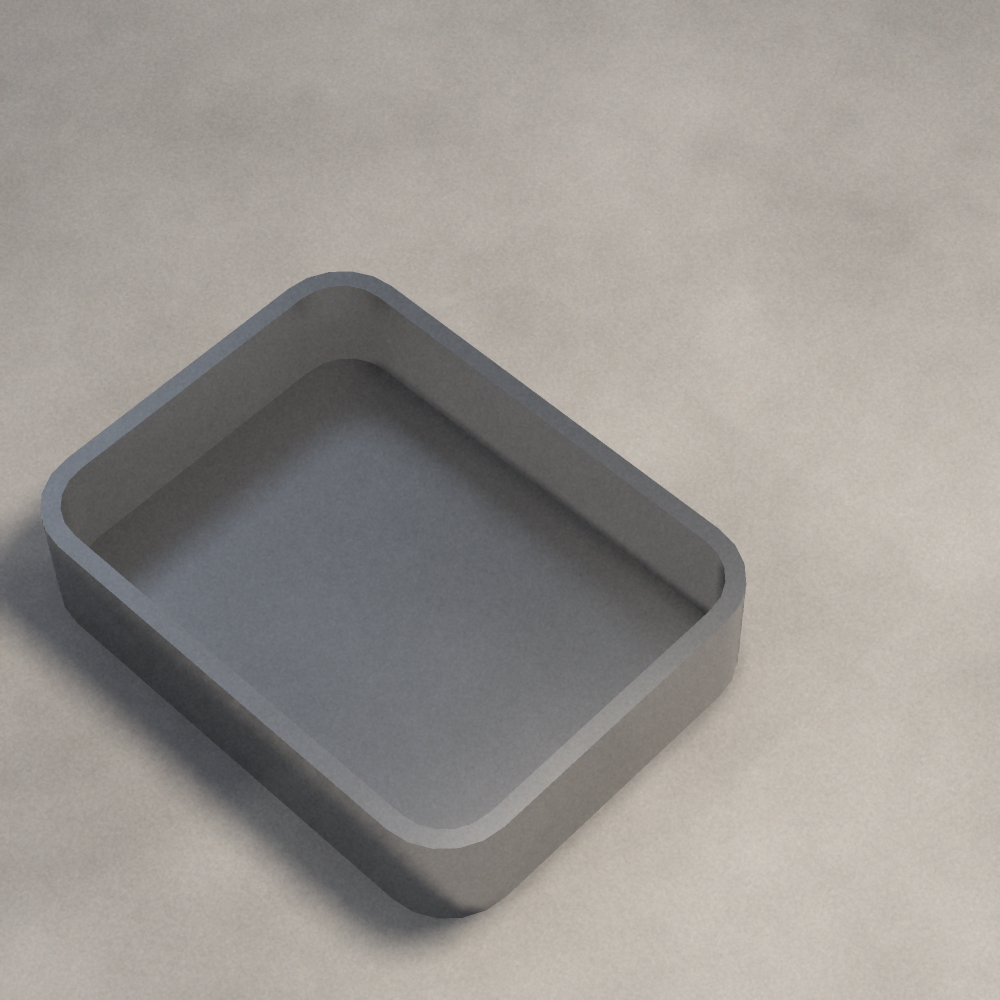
<question>Compute the depth of the point at (431, 595) in camera coordinates. Roughly is fine.</question>
<answer>55 cm or so.</answer>
<question>How far into the scene is the tray at pixel (396, 588), counting from the camera? Roughly is fine.</question>
<answer>About 55 cm from the camera.</answer>
<question>In this picture, how far from the camera is the point at (590, 817)? Roughly is fine.</question>
<answer>Estimated at 52 cm.</answer>
